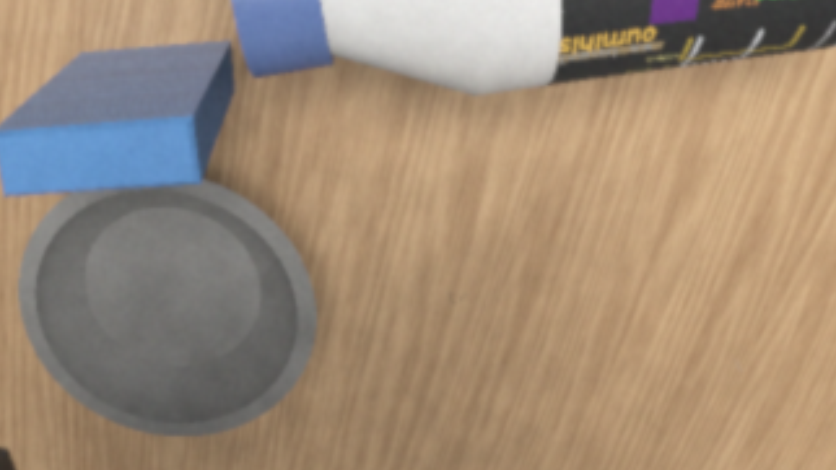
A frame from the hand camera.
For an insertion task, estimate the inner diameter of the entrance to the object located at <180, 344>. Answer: About 56 mm.
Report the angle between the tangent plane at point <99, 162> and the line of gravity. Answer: About 90°.
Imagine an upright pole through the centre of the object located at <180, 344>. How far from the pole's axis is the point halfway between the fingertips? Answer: About 54 mm.
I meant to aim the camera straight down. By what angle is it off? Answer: About 26°.
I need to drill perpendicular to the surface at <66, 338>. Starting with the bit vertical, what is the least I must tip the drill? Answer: About 54°.
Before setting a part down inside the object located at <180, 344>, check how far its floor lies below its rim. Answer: About 11 mm.
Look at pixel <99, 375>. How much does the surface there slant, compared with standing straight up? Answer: About 37°.
